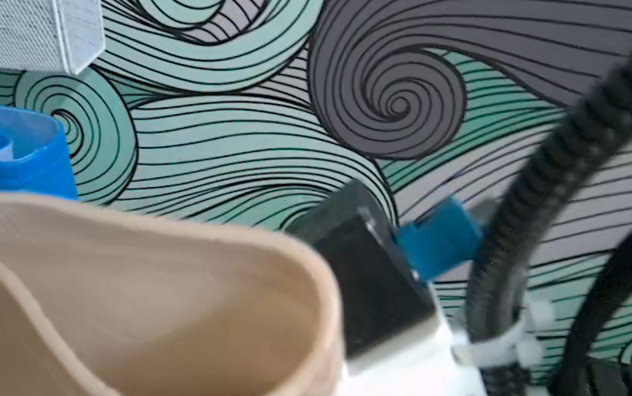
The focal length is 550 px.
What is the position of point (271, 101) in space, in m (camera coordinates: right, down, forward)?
(-0.045, -0.080, 0.514)

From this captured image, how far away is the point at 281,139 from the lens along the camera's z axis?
1.740 feet

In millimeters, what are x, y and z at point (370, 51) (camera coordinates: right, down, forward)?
(36, -107, 486)

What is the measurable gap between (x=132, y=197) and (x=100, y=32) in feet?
0.616

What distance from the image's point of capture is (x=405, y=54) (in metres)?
0.486

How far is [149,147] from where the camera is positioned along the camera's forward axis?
0.546 m

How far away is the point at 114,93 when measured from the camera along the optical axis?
0.521 metres

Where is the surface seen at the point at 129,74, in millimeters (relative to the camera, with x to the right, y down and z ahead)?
(-178, -111, 510)

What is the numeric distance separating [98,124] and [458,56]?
329mm

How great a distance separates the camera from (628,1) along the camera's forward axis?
462 millimetres

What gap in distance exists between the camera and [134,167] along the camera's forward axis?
558mm

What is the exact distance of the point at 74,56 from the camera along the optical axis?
41.4 centimetres

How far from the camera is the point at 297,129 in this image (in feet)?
1.720

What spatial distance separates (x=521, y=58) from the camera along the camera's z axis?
19.01 inches

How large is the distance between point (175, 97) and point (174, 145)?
0.159 feet

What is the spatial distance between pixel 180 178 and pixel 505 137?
291mm
